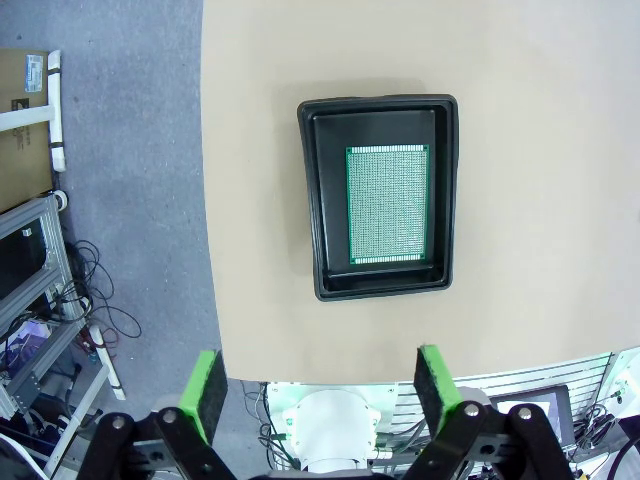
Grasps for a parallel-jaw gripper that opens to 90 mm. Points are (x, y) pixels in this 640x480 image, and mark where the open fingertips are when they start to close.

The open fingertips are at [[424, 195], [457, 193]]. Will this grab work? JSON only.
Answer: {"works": true}

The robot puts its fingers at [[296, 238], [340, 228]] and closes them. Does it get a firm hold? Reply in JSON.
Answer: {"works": true}

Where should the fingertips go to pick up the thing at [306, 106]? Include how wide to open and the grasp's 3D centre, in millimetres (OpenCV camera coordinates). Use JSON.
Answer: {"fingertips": [[412, 197], [468, 198]], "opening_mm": 60, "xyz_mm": [119, -46, 340]}

